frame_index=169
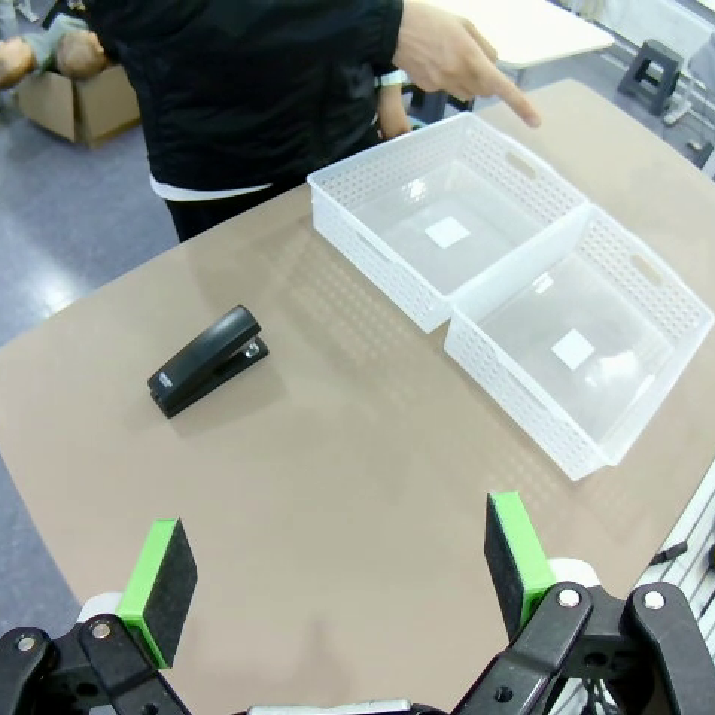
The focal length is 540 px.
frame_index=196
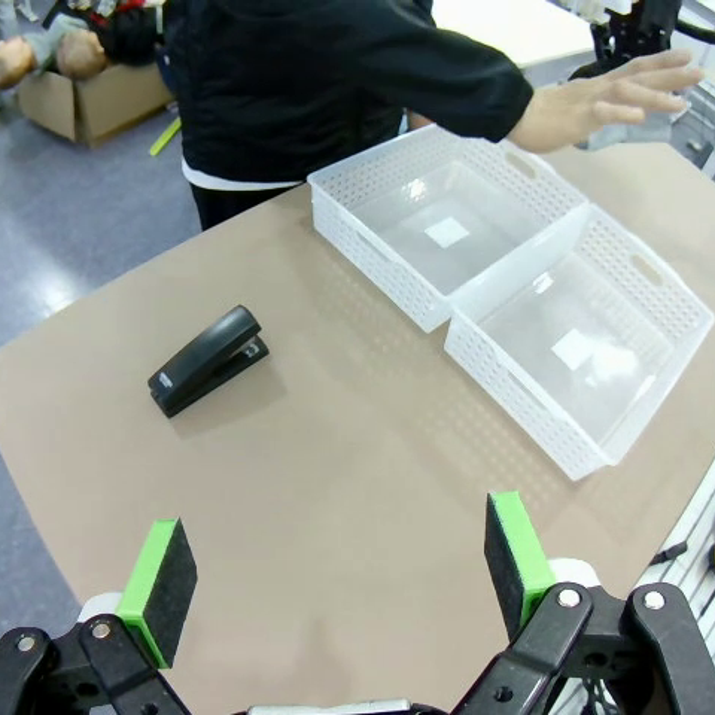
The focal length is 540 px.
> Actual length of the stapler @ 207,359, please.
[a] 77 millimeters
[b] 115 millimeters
b
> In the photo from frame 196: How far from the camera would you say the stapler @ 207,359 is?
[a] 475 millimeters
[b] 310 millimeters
a
